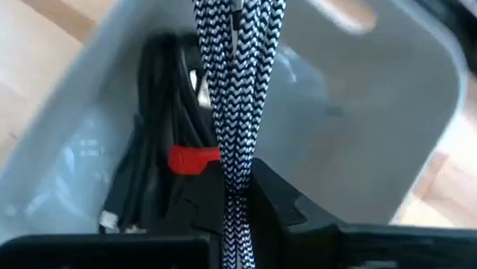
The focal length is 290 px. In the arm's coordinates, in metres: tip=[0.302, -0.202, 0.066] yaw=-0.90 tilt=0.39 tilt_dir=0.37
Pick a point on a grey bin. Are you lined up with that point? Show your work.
Grey bin: at (415, 94)
Going straight down, the gripper lands at: (208, 152)
Gap right in the picture ≈ 0.147 m
Gap up in the picture ≈ 0.039 m
Picture right, in the arm's axes = (cos(yaw), sin(yaw)) = (cos(-0.90), sin(-0.90)) = (0.622, -0.783)
Picture up, in the arm's axes = (-sin(yaw), cos(yaw)) = (0.783, 0.622)
Move = gap right * picture right + gap up * picture up = 0.147 * (0.622, -0.783) + 0.039 * (0.783, 0.622) = (0.122, -0.091) m
Goal = tip + move = (0.302, -0.202) + (0.122, -0.091) = (0.424, -0.293) m
Length of the move = sqrt(0.122^2 + (-0.091)^2) = 0.152 m
Lined up (within 0.02 m)? 0.152 >= 0.02, so no
